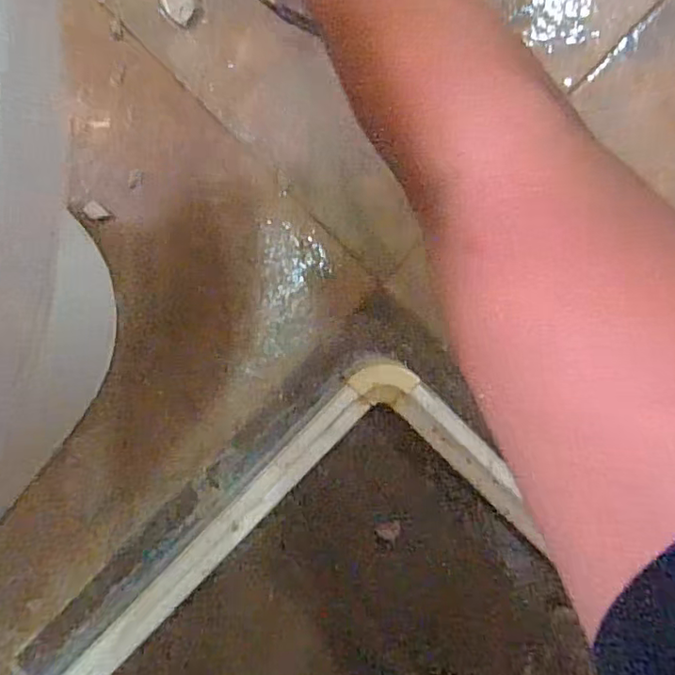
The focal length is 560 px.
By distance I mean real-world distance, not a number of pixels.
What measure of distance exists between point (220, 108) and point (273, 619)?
1.537 feet

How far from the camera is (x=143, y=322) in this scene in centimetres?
50.1

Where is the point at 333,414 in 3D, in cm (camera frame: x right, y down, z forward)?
(-0.4, 5.9, 47.2)

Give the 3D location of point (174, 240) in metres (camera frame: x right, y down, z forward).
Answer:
(-0.149, -0.090, 0.500)

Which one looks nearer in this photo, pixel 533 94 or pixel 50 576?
pixel 533 94

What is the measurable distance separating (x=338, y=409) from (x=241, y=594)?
0.216m

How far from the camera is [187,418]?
0.515m

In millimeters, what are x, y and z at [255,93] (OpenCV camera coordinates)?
(-76, -227, 490)

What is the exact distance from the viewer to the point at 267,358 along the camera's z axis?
1.691ft

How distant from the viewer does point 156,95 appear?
1.592 feet

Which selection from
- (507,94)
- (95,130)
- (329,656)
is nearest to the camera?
(507,94)

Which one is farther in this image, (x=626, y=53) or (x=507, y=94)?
(x=626, y=53)

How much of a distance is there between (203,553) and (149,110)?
385 millimetres

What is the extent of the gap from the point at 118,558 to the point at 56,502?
74 millimetres

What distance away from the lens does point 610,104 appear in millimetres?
512

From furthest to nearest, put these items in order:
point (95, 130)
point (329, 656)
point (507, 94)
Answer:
point (329, 656) > point (95, 130) > point (507, 94)

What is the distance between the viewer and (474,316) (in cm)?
16.4

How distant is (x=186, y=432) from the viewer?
1.695ft

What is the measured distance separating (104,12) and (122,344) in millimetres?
301

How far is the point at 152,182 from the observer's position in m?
0.492

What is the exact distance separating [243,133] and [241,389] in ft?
0.769

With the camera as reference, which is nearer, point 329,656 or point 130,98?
point 130,98

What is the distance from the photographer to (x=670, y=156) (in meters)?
0.522
